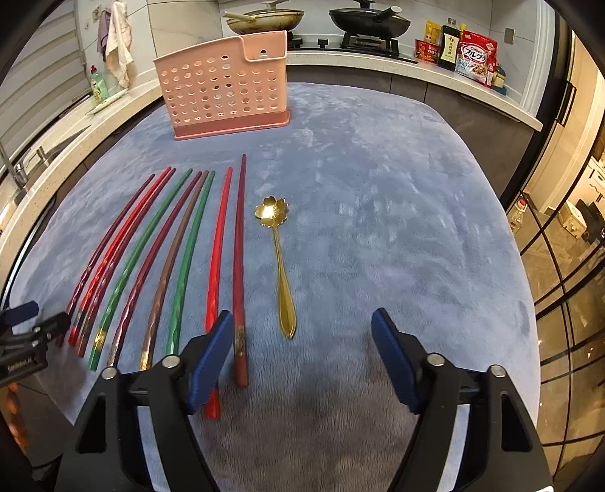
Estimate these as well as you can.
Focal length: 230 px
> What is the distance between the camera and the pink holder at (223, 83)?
9.2 in
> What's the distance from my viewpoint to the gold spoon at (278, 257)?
7.0 in
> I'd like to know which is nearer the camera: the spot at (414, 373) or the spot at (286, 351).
the spot at (414, 373)
